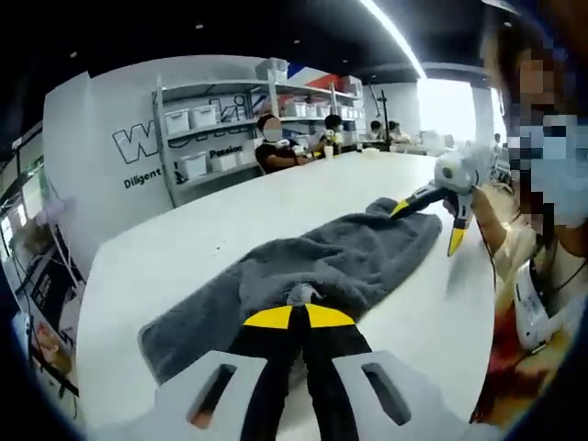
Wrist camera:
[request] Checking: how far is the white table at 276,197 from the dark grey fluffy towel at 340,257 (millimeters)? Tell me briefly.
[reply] Roughly 484 millimeters.
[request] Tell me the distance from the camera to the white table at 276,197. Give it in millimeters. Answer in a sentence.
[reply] It's about 769 millimeters away.
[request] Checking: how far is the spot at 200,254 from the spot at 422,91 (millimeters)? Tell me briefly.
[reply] 6386 millimeters
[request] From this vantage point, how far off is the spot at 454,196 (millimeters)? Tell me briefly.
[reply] Roughly 288 millimeters.
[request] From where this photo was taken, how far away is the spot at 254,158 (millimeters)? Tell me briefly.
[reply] 2417 millimeters or so.
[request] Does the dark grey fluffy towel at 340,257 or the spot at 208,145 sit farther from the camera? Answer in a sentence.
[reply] The spot at 208,145 is further away.
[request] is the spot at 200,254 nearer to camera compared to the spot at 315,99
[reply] yes
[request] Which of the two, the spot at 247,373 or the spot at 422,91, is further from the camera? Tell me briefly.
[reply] The spot at 422,91, by depth.
